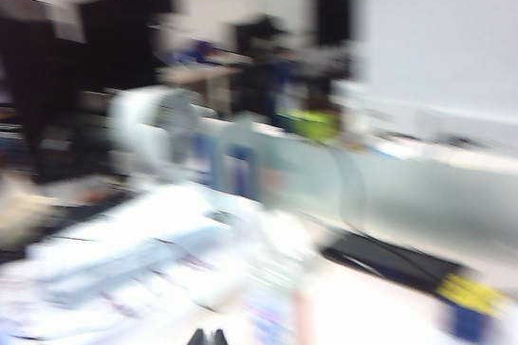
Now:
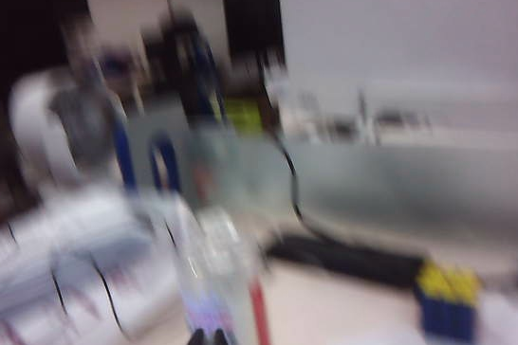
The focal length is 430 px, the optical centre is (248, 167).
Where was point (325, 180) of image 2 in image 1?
[385, 193]
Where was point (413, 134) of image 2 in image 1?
[474, 152]
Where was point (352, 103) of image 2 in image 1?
[417, 118]
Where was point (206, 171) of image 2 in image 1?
[276, 173]
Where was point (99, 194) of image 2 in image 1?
[184, 191]
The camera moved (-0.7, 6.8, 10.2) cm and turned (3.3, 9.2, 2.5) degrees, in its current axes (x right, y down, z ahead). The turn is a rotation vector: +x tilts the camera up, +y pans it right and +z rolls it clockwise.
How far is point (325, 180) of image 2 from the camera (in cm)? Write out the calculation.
Match in image 1: (385, 193)
Lens distortion: small
With the camera's turn undone = (385, 193) rotated by (-3.3, -9.2, -2.5) degrees = (314, 212)
Disparity in y = 212 - 180 = 32 px
Pixels from centre = 212 - 167 = 45 px
Depth = (focal length * move down - pixels from centre * move ahead) / disparity = (430 * 6.8 - 45 * 10.2) / 32 = (2924 - 459) / 32 = 2465 / 32 = 77.0 cm
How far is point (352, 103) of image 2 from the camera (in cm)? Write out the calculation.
Match in image 1: (417, 118)
Lens distortion: small
With the camera's turn undone = (417, 118) rotated by (-3.3, -9.2, -2.5) degrees = (339, 139)
Disparity in y = 139 - 103 = 36 px
Pixels from centre = 139 - 167 = -28 px
Depth = (focal length * move down - pixels from centre * move ahead) / disparity = (430 * 6.8 - (-28) * 10.2) / 36 = (2924 - (-285.6)) / 36 = 3209.6 / 36 = 89.2 cm
